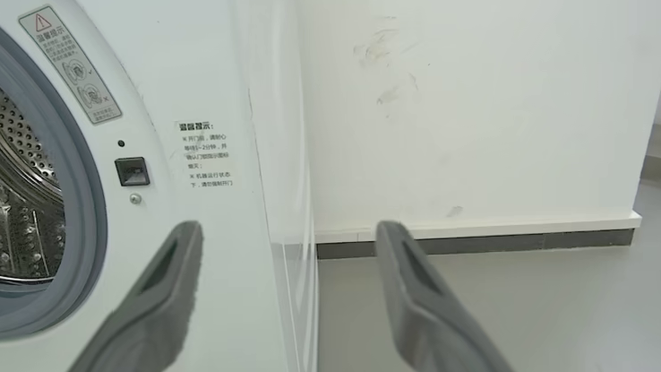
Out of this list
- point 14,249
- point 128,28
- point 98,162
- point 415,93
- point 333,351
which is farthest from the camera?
point 415,93

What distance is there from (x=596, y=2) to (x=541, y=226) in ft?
1.470

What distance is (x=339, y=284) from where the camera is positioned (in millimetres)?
980

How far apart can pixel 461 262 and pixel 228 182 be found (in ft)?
2.702

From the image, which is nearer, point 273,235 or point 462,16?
point 273,235

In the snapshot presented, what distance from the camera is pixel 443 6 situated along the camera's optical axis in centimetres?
84.3

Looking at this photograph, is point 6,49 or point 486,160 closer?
point 6,49

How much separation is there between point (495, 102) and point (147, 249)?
0.763 metres

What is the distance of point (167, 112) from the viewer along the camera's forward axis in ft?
0.933

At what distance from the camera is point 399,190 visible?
994 mm

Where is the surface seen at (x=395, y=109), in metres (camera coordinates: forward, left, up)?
(0.922, -0.130, 0.155)

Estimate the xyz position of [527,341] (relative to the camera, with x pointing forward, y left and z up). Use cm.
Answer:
(79.0, -34.3, -27.3)

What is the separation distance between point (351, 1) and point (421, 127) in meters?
0.283

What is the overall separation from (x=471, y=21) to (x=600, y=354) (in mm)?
620

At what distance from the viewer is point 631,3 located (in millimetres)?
836

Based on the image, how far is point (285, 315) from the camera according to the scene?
0.381 meters

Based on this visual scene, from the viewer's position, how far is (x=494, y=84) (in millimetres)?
897

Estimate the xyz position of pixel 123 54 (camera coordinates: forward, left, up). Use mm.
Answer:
(268, 130, 83)

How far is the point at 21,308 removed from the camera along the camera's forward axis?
1.271 feet

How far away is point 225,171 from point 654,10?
894 mm

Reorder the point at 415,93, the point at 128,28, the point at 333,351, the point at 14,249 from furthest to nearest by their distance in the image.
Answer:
1. the point at 415,93
2. the point at 333,351
3. the point at 14,249
4. the point at 128,28

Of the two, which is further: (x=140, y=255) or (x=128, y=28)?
(x=140, y=255)

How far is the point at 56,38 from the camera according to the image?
282 mm
